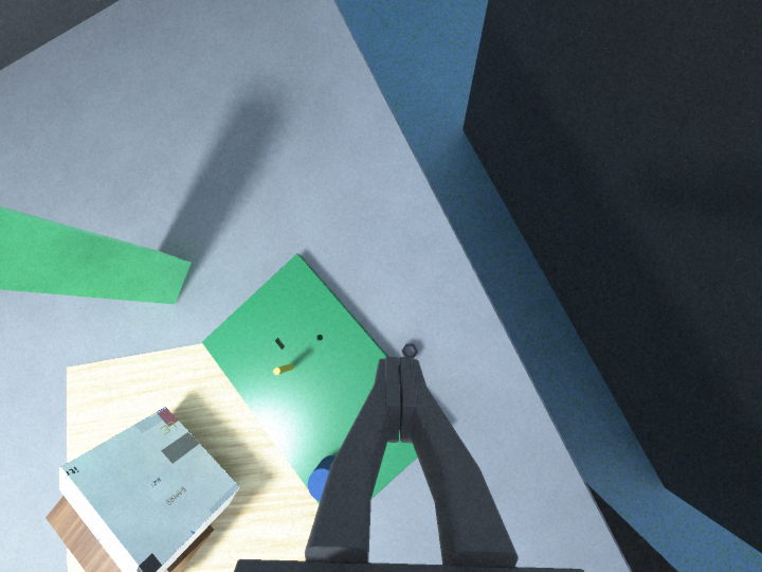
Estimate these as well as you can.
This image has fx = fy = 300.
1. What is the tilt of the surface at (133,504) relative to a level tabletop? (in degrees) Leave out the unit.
62
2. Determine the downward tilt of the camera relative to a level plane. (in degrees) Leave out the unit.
79
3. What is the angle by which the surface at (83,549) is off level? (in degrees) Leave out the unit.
0
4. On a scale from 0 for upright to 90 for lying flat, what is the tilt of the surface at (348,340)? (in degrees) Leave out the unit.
90
